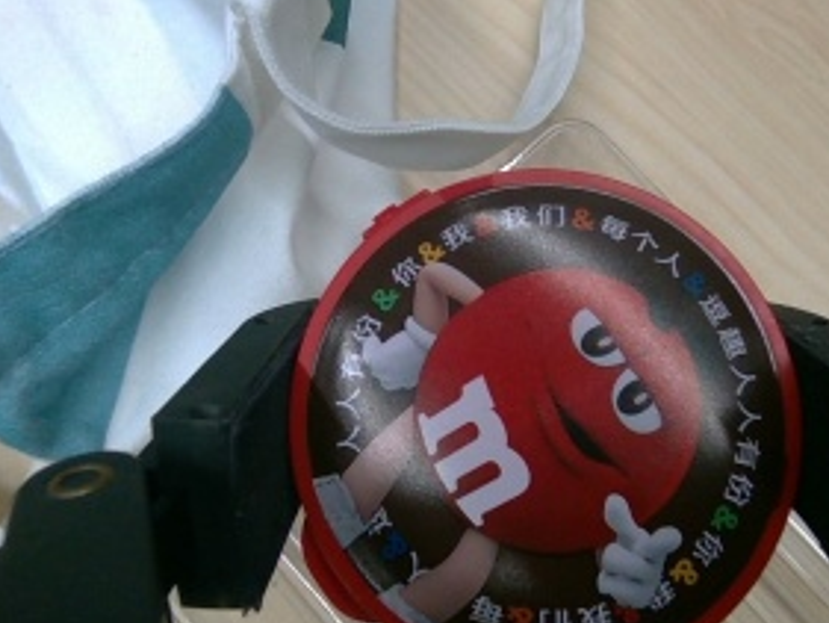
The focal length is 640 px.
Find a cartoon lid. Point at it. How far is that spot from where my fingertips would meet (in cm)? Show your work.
Where the fingertips would meet: pixel (527, 337), depth: about 11.2 cm
Cartoon lid: pixel (541, 417), depth: about 7.7 cm
Forward = object depth - fingertip depth = 7.7 - 11.2 = -3.5 cm
Right of the fingertips: about -0.1 cm
Down from the fingertips: about 0.8 cm
Total distance = sqrt(forward^2 + right^2 + down^2) = sqrt((-3.5)^2 + (-0.1)^2 + 0.8^2) = 3.6 cm
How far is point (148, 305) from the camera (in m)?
0.170
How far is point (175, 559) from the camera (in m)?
0.066
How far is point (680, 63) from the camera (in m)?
0.272
